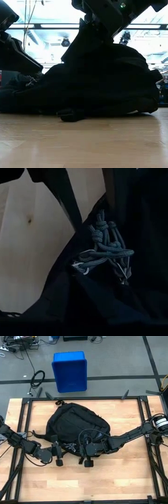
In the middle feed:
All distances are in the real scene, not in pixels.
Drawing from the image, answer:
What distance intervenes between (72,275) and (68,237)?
15.5 centimetres

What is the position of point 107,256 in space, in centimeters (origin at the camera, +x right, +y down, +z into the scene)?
(1.8, 0.4, 15.4)

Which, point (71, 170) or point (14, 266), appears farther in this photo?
point (71, 170)

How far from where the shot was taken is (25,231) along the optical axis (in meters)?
0.238

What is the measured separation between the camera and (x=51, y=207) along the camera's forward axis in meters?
0.272

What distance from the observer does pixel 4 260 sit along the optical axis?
0.210 metres

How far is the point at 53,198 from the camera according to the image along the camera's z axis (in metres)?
0.282

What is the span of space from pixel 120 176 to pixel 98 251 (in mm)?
61

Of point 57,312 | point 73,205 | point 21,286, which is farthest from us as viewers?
point 21,286

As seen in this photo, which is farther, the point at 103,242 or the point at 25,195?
the point at 25,195

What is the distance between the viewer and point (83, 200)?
0.977ft

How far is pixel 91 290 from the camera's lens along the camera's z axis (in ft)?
0.265

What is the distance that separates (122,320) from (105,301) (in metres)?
0.014

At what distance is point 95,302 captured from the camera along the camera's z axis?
0.230 feet

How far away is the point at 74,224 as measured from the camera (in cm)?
14.6

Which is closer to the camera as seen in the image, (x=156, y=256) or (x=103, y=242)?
(x=103, y=242)

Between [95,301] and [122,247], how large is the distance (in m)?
0.101

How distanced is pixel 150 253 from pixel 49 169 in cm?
15.7

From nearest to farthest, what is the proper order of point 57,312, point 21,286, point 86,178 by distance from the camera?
point 57,312
point 21,286
point 86,178

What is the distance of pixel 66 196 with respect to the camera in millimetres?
139

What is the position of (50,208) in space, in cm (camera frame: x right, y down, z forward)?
(-5.2, -6.7, 27.1)

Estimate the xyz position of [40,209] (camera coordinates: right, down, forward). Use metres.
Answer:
(-0.066, -0.065, 0.264)

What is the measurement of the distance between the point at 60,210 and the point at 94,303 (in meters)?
0.223
